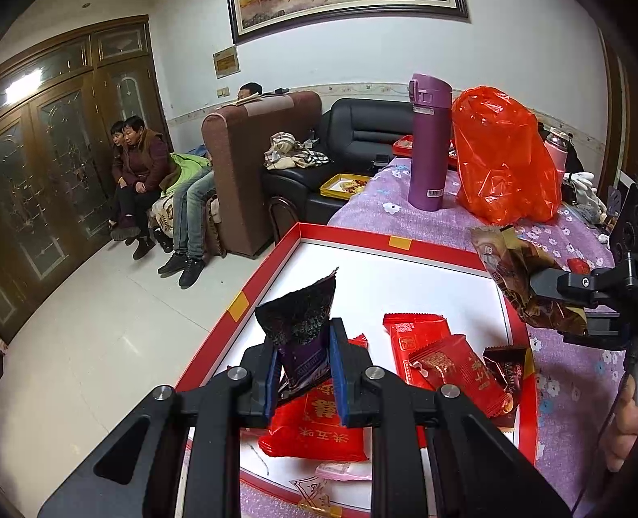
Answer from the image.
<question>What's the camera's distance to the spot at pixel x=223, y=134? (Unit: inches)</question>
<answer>42.2</answer>
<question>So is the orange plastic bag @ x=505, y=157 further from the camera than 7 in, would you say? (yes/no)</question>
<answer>Yes.</answer>
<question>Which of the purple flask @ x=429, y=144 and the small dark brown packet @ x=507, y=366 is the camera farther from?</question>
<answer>purple flask</answer>
